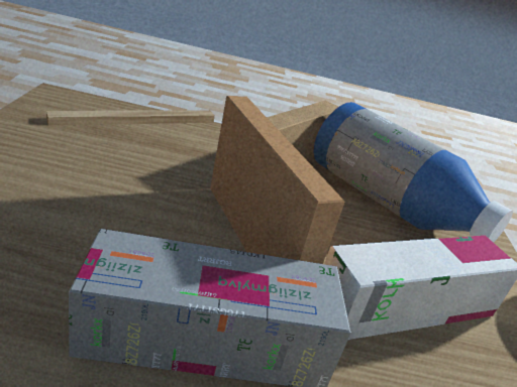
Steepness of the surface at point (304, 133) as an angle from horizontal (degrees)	90
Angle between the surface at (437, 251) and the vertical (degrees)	90
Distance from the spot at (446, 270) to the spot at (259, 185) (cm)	11
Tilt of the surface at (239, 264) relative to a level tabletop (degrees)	0
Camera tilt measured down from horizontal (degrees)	31
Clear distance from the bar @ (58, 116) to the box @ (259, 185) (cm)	11
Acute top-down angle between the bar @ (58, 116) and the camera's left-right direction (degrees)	27
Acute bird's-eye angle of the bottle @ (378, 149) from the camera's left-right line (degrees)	49
